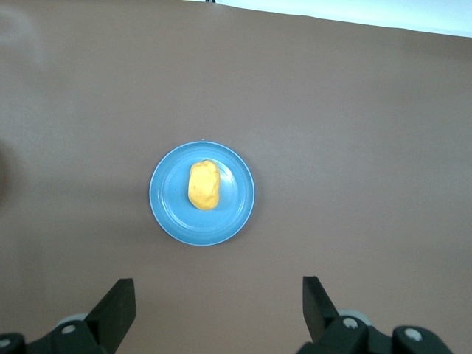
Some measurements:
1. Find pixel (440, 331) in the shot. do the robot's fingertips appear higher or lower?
Higher.
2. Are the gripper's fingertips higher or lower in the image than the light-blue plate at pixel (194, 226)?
Lower.
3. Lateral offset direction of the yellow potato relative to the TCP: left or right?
Left.
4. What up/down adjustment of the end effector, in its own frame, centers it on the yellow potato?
Up: 15 mm.
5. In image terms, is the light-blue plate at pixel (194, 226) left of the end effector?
Yes.
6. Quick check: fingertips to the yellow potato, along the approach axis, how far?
About 345 mm.
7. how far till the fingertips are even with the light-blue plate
About 383 mm.
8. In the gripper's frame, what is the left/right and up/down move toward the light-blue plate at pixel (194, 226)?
Left: 70 mm and down: 79 mm.
